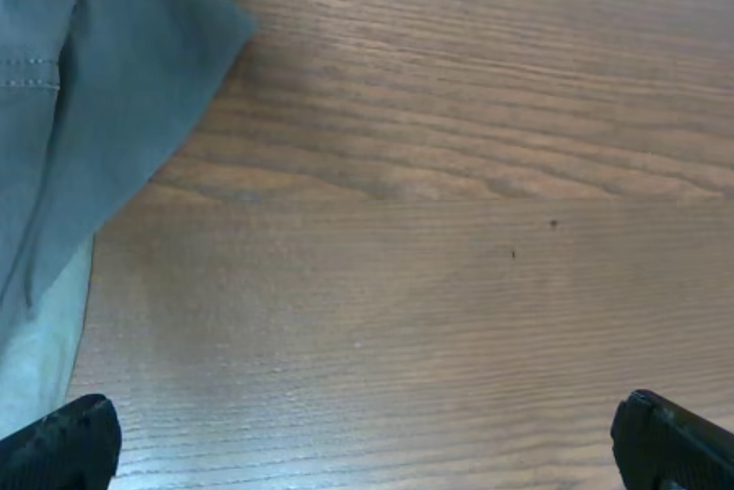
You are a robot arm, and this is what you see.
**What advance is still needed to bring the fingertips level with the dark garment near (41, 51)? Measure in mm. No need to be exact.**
approximately 133 mm

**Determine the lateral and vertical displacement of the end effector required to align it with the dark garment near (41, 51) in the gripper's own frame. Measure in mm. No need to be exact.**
left 121 mm, up 47 mm

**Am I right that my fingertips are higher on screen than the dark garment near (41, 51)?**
no

